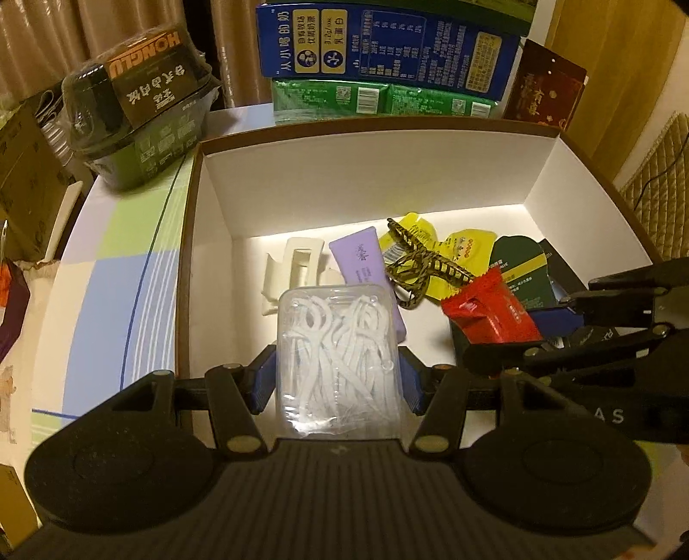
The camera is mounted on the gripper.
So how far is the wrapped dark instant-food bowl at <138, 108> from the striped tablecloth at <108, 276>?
~7.2 inches
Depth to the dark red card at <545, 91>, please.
~13.3 inches
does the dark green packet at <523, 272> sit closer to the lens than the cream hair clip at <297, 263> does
yes
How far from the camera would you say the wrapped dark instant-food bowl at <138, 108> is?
~10.3 inches
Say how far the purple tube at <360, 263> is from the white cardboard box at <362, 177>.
~2.9 inches
